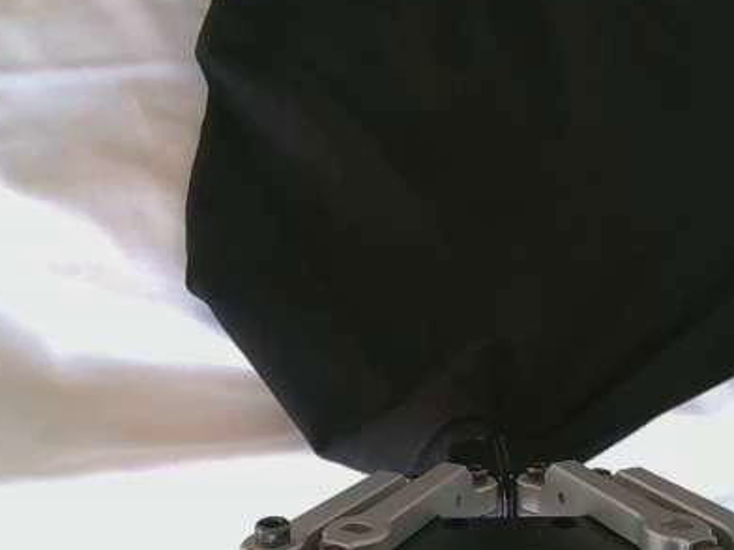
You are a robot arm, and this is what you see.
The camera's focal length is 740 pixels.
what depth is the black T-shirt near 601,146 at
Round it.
around 34 centimeters
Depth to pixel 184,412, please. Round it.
around 29 centimeters
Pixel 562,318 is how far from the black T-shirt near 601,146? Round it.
around 9 centimeters
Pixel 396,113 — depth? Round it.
around 35 centimeters
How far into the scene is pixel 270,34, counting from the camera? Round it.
around 37 centimeters
